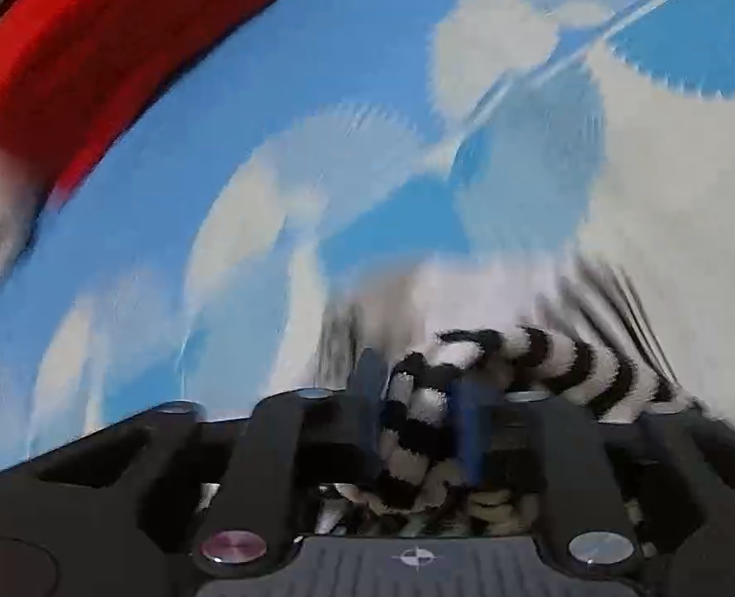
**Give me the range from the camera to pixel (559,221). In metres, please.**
Depth: 0.383 m.

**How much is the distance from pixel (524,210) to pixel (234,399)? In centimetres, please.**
It's about 26.9 cm.

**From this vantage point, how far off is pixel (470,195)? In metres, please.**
0.437 m from the camera.

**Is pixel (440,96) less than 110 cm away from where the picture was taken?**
yes

